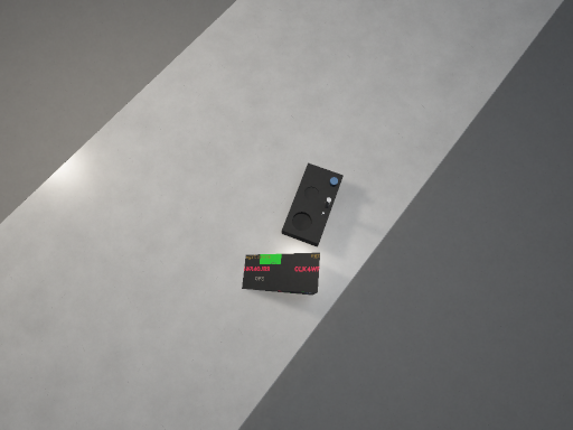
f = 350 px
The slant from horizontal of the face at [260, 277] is 38 deg.
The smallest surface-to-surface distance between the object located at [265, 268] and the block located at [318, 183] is 2.8 centimetres.
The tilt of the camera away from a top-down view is 15 deg.
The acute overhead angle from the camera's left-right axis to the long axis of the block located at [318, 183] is 69 deg.
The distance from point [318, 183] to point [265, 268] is 19.5 centimetres.
